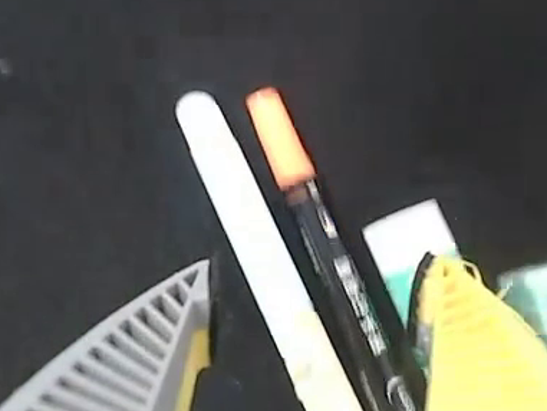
Q: Compute the depth of the orange-capped marker located at x=332, y=272 in camera coordinates.
A. 37.3 cm
B. 80.3 cm
C. 17.3 cm
D. 173.1 cm
A: C.
Q: Distance of the white pen located at x=269, y=266 from camera < 9 cm?
A. Yes
B. No
A: B.
Q: distance camera the spot at x=178, y=154
A. 18.2 cm
B. 33.4 cm
C. 112.9 cm
D. 61.4 cm
A: A.
Q: I need to know which of the spot at x=384, y=144 and the spot at x=457, y=276 is farther from the camera.
A. the spot at x=384, y=144
B. the spot at x=457, y=276
A: A.
